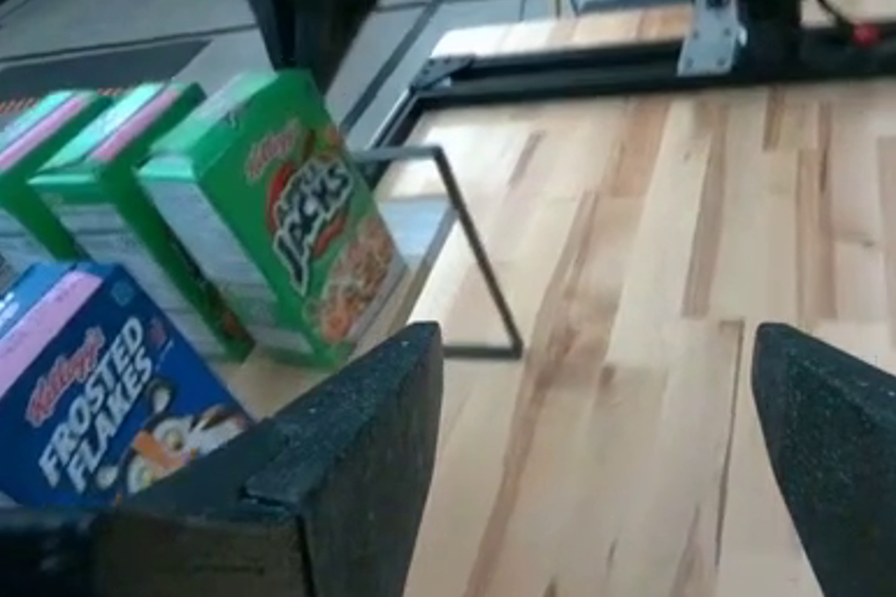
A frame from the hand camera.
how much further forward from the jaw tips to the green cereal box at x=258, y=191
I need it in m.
around 0.19 meters

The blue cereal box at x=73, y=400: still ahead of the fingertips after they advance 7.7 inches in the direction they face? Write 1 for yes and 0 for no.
0

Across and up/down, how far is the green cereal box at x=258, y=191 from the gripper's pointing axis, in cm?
left: 12 centimeters, down: 4 centimeters

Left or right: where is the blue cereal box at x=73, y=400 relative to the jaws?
left

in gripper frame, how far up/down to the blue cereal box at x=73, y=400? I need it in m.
down: 0.07 meters

